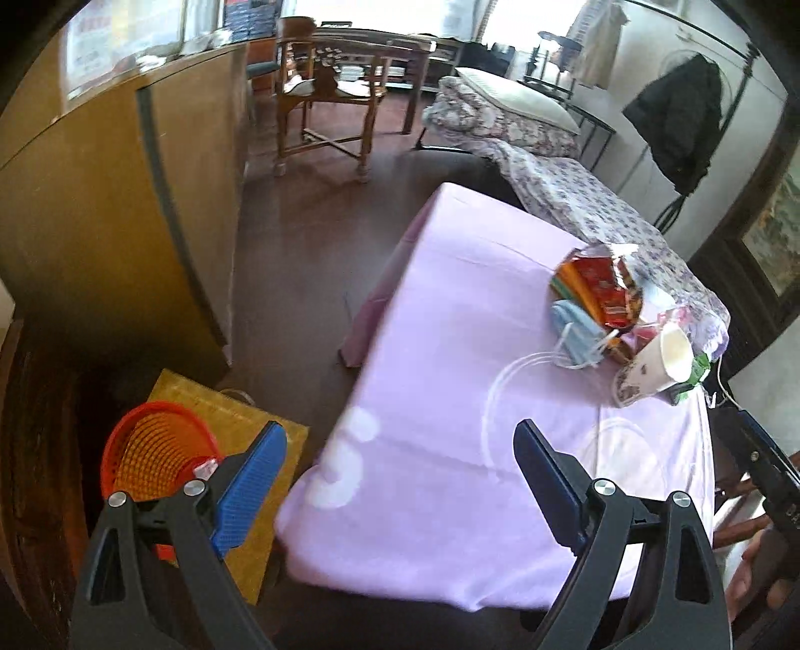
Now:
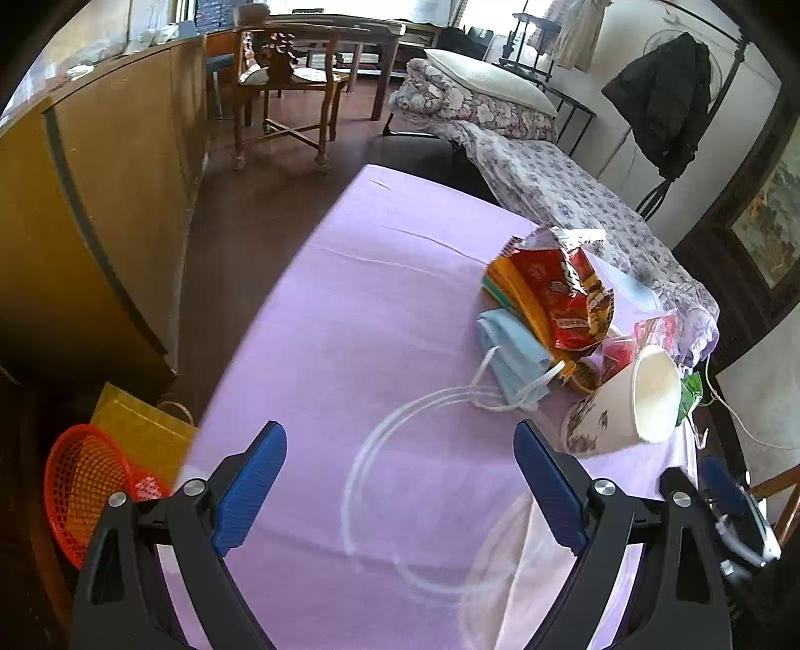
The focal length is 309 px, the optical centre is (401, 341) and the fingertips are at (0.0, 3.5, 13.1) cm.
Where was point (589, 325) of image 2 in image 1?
[627, 311]
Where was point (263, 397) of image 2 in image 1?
[412, 355]
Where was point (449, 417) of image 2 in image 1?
[541, 372]
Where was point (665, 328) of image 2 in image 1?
[679, 315]
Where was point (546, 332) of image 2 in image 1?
[599, 315]
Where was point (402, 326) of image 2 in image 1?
[500, 309]
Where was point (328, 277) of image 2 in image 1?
[444, 271]
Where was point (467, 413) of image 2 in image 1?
[552, 370]
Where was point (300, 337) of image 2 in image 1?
[432, 314]
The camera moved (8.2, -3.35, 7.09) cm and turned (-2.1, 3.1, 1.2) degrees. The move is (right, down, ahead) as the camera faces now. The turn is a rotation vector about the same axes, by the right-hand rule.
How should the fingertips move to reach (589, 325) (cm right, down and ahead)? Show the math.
Match in image 1: (627, 311)
Lens distortion: too large to triangulate
Estimated depth ≈ 19.6 cm
Right of the camera ≈ 13.8 cm
Down from the camera ≈ -1.2 cm
Offset = (right, down, depth) − fingertips = (13.8, -1.2, 19.6) − (0.0, 3.5, 13.1) = (13.8, -4.7, 6.5) cm
Between the fingers? no
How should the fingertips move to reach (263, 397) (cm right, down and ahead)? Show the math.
Match in image 1: (412, 355)
Lens distortion: too large to triangulate
Estimated depth ≈ 17.4 cm
Right of the camera ≈ -8.5 cm
Down from the camera ≈ 3.4 cm
Offset = (right, down, depth) − fingertips = (-8.5, 3.4, 17.4) − (0.0, 3.5, 13.1) = (-8.5, -0.1, 4.3) cm
Between the fingers? no
